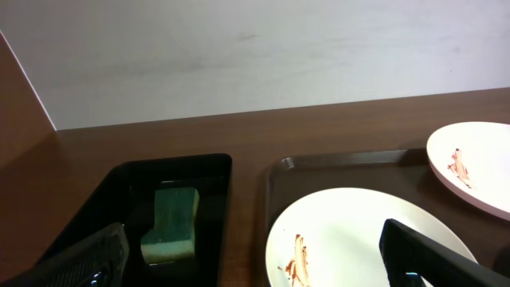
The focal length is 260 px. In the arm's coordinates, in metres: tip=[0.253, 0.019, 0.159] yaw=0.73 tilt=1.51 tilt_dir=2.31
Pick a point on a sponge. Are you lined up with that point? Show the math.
Sponge: pixel (171, 223)
Going straight down, the gripper lands: below the picture
Error right in the picture ≈ -0.112 m
Error up in the picture ≈ 0.147 m
Picture right, in the arm's axes = (cos(yaw), sin(yaw)) = (cos(0.73), sin(0.73)) = (0.745, 0.667)
Picture up, in the arm's axes = (-sin(yaw), cos(yaw)) = (-0.667, 0.745)
Move = error right × picture right + error up × picture up = -0.112 × (0.745, 0.667) + 0.147 × (-0.667, 0.745) = (-0.181, 0.035) m
Goal = tip + move = (0.253, 0.019) + (-0.181, 0.035) = (0.072, 0.054) m
Distance to move = √((-0.181)² + 0.035²) = 0.184 m
Lined up (within 0.02 m)? 0.184 ≥ 0.02, so no
